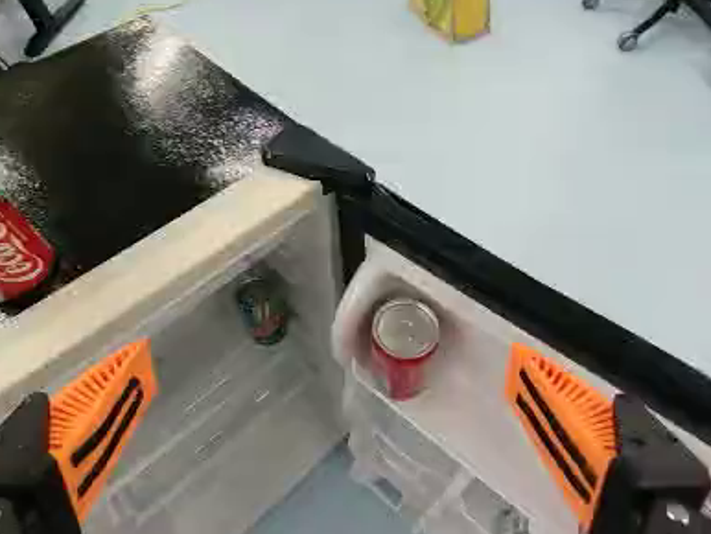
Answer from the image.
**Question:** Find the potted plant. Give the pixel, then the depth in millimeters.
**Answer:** no potted plant visible

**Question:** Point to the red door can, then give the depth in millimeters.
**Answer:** <406, 347>, 356 mm

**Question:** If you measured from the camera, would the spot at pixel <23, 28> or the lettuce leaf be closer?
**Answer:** not in frame

